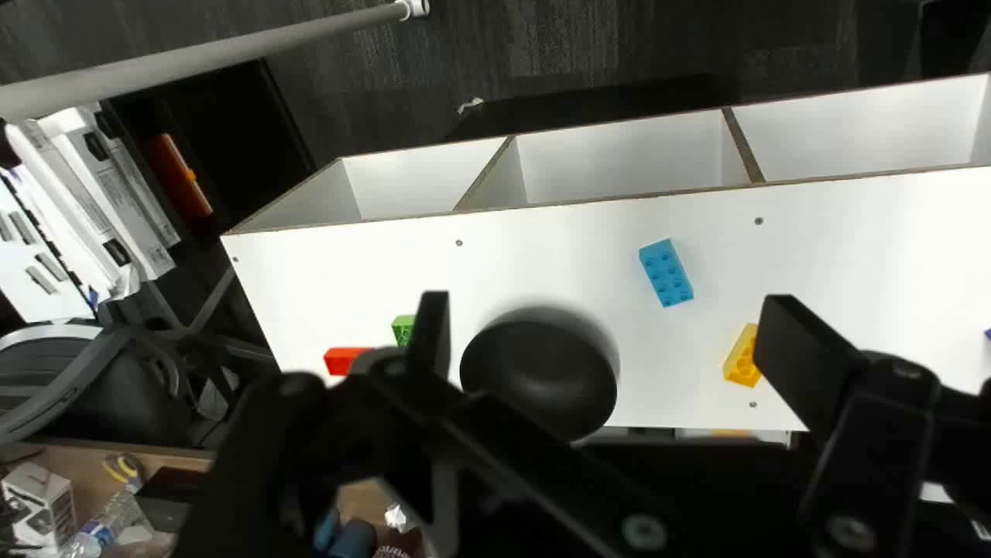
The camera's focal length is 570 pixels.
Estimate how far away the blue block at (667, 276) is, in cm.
58.8
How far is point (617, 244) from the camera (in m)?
0.574
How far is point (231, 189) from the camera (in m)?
1.258
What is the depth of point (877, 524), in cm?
6.9
